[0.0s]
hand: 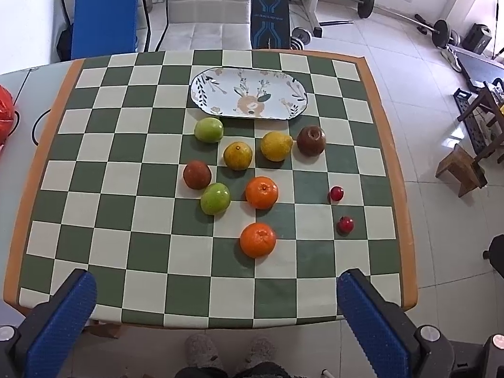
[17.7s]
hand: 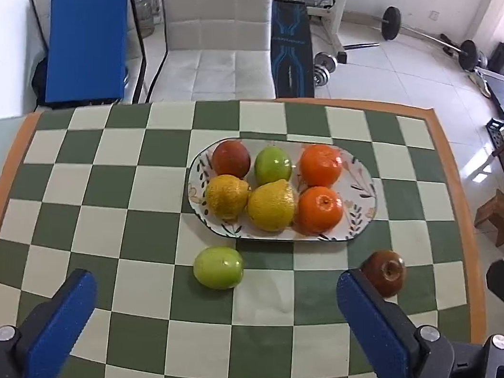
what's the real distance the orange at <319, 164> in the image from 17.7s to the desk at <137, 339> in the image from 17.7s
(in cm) around 34.0 centimeters
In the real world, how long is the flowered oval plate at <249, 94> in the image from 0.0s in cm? around 28.5 centimeters
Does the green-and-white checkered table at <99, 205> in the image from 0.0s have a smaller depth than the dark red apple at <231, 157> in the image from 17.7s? no
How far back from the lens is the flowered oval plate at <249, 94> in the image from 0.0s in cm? around 69.0 centimeters
